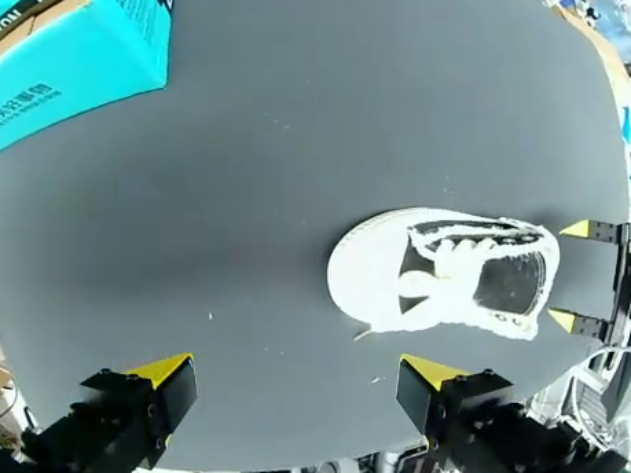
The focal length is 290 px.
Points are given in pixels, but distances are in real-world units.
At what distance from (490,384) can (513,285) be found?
0.532 feet

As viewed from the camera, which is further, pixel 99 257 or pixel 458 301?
pixel 99 257

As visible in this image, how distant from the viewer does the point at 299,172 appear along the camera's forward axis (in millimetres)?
247

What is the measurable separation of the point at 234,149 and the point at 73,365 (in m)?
0.315

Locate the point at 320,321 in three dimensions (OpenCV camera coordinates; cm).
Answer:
(0.6, 7.9, 26.4)

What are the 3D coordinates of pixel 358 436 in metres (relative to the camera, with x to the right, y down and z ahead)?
(0.055, 0.239, 0.288)

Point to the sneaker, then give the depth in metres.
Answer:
(444, 274), 0.195 metres

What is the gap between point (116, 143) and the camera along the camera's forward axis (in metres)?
0.220

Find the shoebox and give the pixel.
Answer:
[48,50]

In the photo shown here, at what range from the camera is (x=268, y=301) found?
0.837 ft

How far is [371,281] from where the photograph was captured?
0.221 meters

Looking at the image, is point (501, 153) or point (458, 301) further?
point (501, 153)

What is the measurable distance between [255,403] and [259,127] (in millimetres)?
273

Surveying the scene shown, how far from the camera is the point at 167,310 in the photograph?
0.798 ft

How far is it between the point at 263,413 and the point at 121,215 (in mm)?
250

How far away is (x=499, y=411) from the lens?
0.184ft

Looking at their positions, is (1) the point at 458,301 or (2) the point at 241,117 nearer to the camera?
(1) the point at 458,301

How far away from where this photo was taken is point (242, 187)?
24.2 centimetres

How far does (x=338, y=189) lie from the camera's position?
0.831 ft
